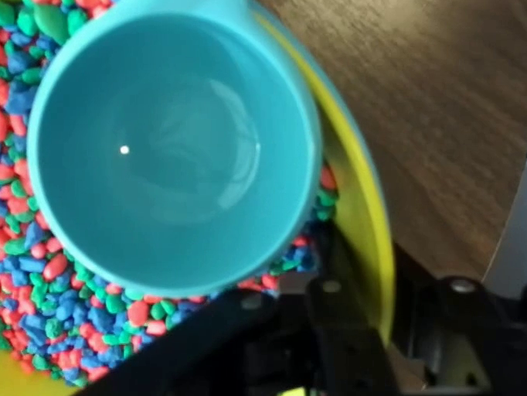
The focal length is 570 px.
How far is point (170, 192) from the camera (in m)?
0.158
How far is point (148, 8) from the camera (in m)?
0.120
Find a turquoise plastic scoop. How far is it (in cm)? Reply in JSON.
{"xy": [175, 131], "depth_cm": 15.6}
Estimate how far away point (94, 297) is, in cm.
19.6
